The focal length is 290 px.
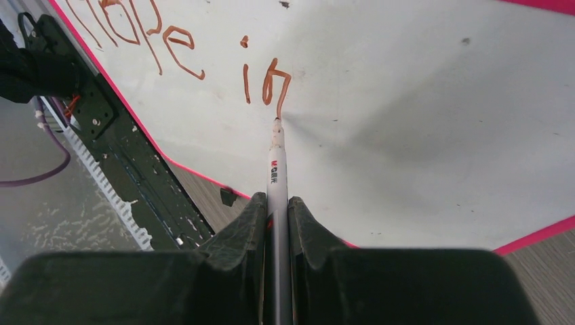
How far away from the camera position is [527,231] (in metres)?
0.165

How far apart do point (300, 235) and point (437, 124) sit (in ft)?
0.294

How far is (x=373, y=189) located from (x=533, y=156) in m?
0.094

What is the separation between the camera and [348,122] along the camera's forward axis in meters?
0.163

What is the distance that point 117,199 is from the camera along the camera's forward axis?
46.0 centimetres

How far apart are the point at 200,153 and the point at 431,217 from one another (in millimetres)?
225

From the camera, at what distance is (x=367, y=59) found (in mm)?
126

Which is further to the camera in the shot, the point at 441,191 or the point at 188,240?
the point at 188,240

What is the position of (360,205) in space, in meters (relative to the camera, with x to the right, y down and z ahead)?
(0.061, 0.031, 0.234)

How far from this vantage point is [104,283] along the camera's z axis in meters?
0.032

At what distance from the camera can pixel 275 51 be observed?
147mm

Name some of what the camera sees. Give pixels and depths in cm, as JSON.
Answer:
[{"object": "white marker", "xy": [276, 169], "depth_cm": 14.8}, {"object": "board", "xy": [407, 101], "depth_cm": 13.4}]

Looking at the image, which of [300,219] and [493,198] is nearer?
[300,219]

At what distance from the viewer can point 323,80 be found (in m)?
0.147

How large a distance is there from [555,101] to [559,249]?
0.264 m

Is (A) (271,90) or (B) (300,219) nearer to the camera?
(B) (300,219)

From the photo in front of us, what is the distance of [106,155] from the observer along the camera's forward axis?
45.1 cm

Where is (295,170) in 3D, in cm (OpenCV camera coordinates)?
(0.9, 0.4, 23.6)
